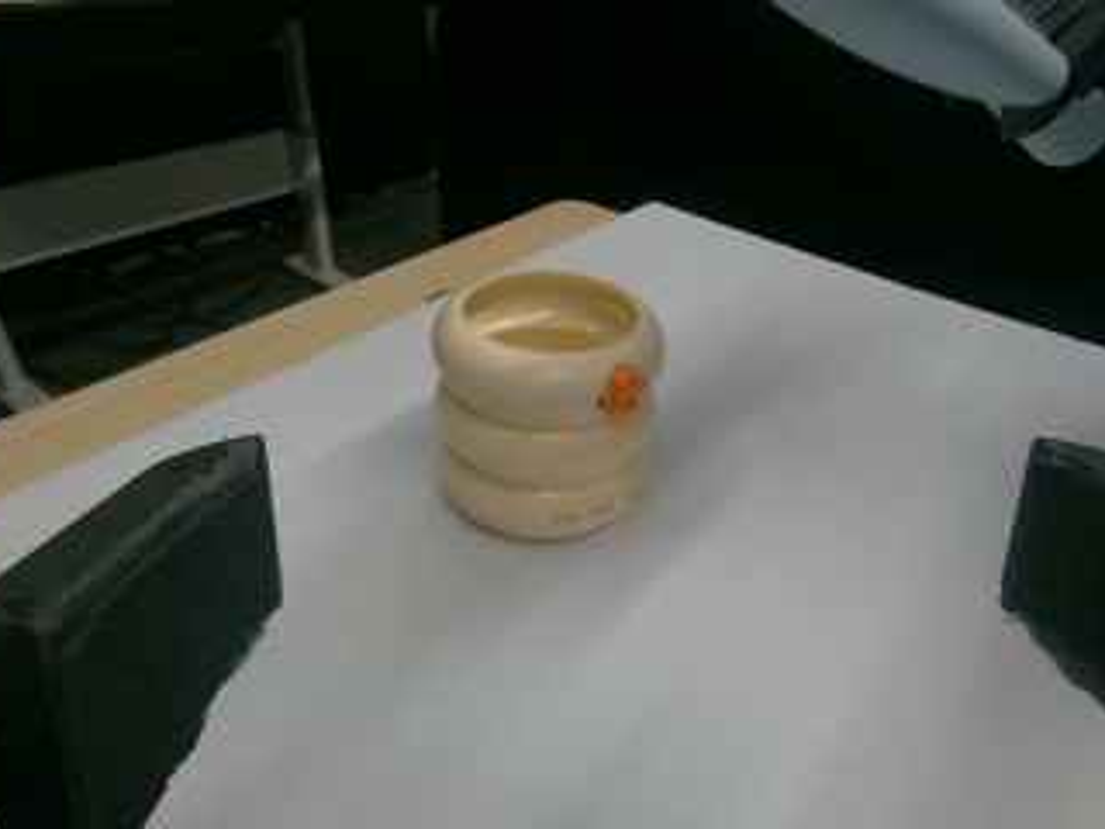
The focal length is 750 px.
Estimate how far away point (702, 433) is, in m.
0.433
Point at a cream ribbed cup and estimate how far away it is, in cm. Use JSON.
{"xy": [543, 436], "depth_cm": 31.1}
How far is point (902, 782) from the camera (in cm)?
26.6
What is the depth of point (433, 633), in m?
0.304
